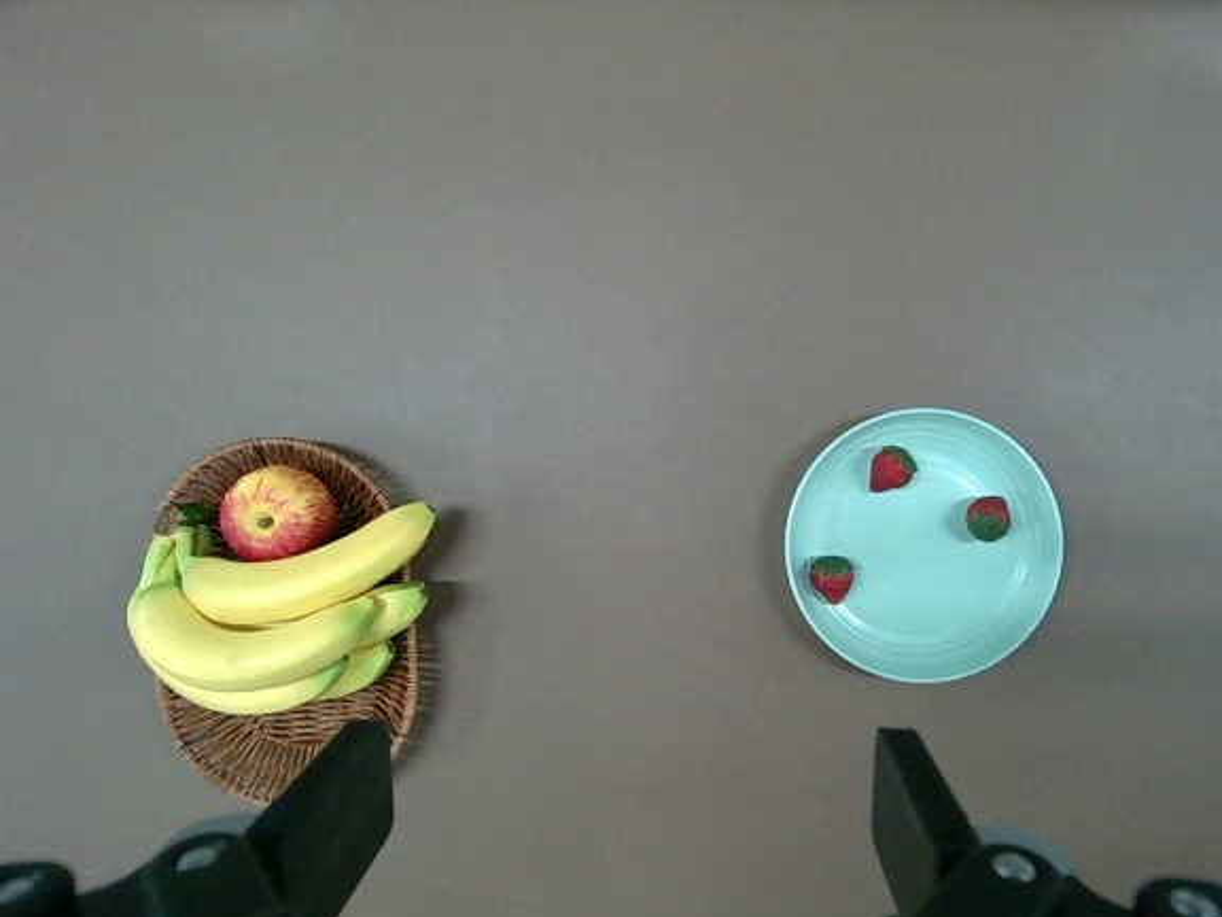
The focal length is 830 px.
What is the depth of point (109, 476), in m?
0.650
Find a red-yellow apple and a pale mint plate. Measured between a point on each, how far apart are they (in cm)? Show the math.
Red-yellow apple: pixel (281, 512), depth ~ 57.3 cm
Pale mint plate: pixel (940, 603), depth ~ 61.2 cm
Offset across the image ~ 47.8 cm
Depth offset = 61.2 - 57.3 = 3.9 cm
Total distance = sqrt(offset across the image**2 + depth offset**2) = sqrt(47.8**2 + 3.9**2) = 48.0 cm
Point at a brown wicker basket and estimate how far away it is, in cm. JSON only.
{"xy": [251, 756], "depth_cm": 63.1}
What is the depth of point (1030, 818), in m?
0.615
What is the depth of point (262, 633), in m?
0.546
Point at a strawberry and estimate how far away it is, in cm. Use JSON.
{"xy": [894, 465], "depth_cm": 58.5}
